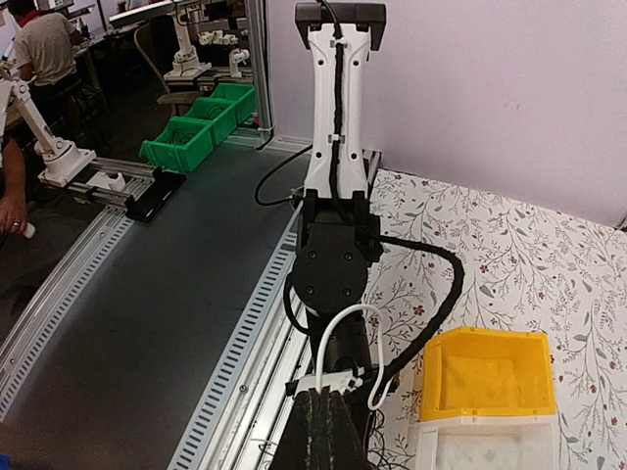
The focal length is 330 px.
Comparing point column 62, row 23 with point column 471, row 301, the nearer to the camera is point column 471, row 301.
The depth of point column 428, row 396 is 38.3 cm.
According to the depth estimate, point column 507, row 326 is 47.9 cm from the camera.
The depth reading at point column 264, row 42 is 66.2 cm.
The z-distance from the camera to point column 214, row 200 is 69.9 cm.
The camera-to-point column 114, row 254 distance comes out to 59.9 cm.
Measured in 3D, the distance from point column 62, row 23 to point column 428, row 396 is 301.5 cm.
